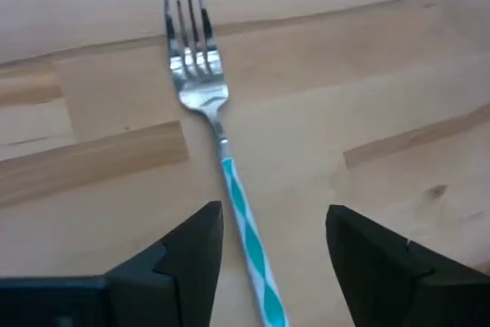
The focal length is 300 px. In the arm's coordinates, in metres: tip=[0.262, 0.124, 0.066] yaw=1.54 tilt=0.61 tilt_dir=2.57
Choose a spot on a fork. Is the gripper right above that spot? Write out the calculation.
Fork: at (227, 169)
Going straight down, the gripper lands at: (228, 214)
Gap right in the image ≈ -0.001 m
Gap up in the image ≈ 0.025 m
Image right, in the arm's axes = (cos(yaw), sin(yaw)) = (cos(1.54), sin(1.54)) = (0.031, 1.000)
Image up, in the arm's axes = (-sin(yaw), cos(yaw)) = (-1.000, 0.031)
Move = gap right · image right + gap up · image up = -0.001 · (0.031, 1.000) + 0.025 · (-1.000, 0.031) = (-0.025, 0.000) m
New position = tip + move = (0.262, 0.124) + (-0.025, 0.000) = (0.237, 0.124) m
Distance to move = √((-0.025)² + 0.000²) = 0.025 m
Lined up (within 0.02 m)? 0.025 ≥ 0.02, so no
